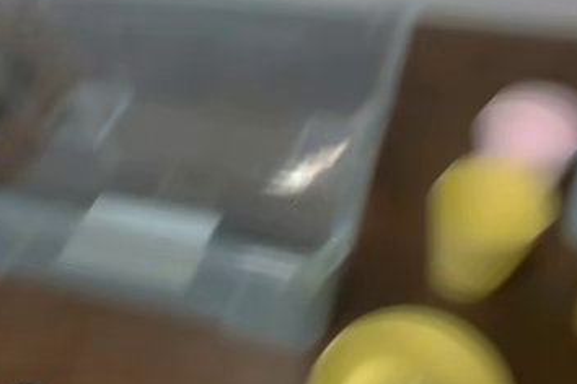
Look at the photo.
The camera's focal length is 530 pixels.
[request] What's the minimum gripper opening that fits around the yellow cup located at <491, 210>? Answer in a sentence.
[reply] That'd be about 7.5 cm.
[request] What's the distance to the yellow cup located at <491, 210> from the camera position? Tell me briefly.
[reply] Maybe 38.6 cm.
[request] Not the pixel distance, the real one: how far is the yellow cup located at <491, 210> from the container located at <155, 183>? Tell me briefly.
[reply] Close to 29.3 cm.
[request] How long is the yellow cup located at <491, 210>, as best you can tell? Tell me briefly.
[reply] Around 11.0 cm long.
